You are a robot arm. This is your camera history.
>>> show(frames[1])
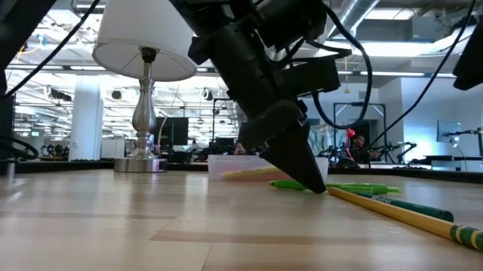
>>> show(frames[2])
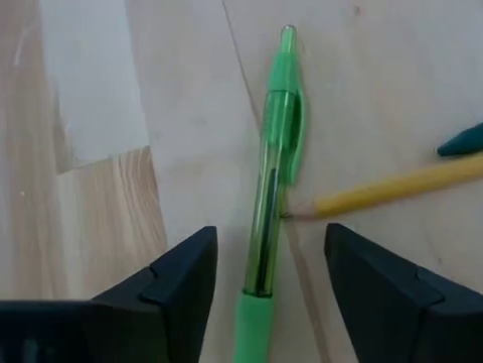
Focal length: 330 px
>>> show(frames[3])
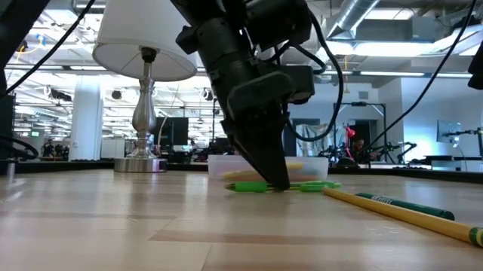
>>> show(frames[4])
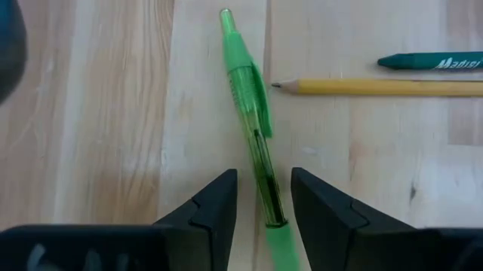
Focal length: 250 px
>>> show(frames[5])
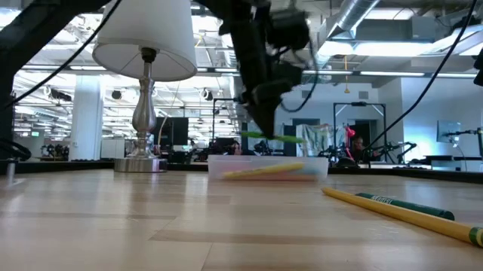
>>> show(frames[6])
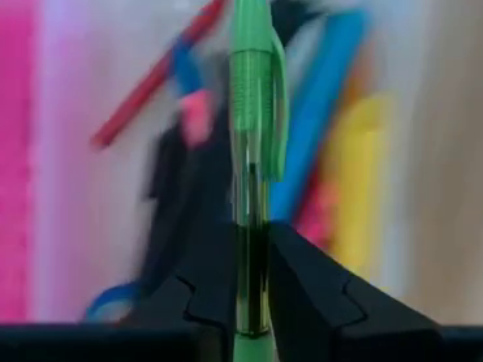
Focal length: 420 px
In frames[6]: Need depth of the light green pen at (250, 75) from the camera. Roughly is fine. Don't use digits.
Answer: Nine centimetres.
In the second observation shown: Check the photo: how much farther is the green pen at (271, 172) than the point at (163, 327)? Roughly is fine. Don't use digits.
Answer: Six centimetres.
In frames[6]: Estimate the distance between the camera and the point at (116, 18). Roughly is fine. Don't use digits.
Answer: Eighteen centimetres.
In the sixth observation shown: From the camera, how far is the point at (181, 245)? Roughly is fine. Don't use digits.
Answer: Sixteen centimetres.
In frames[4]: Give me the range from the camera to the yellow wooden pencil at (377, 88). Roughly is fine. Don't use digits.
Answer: Twelve centimetres.
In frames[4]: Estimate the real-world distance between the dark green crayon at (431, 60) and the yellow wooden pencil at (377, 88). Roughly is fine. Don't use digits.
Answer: Three centimetres.
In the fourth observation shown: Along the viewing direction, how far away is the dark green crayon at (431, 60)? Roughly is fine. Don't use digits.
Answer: Twelve centimetres.
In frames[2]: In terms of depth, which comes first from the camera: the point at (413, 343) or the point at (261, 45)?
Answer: The point at (413, 343).
